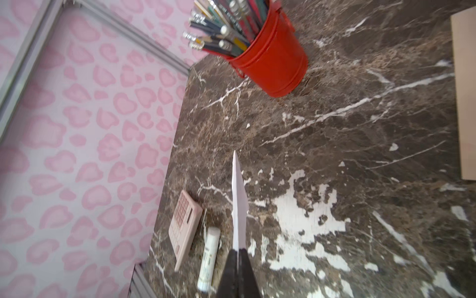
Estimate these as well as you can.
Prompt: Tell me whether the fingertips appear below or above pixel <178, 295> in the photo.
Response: In the photo, the fingertips are above pixel <178, 295>.

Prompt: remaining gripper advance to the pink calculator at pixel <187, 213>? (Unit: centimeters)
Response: 22.5 centimeters more.

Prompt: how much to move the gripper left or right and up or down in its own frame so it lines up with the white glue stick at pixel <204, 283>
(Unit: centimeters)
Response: Go 5.8 centimeters left and 25.4 centimeters down.

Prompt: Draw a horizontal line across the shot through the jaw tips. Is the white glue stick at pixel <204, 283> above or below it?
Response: The white glue stick at pixel <204, 283> appears below the jaw tips in the shot.

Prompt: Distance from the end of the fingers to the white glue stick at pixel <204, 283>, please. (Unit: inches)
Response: About 11.1 inches.

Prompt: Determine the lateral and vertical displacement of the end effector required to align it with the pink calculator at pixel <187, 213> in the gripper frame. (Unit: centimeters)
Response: The gripper should go 11.2 centimeters left and 21.3 centimeters down.

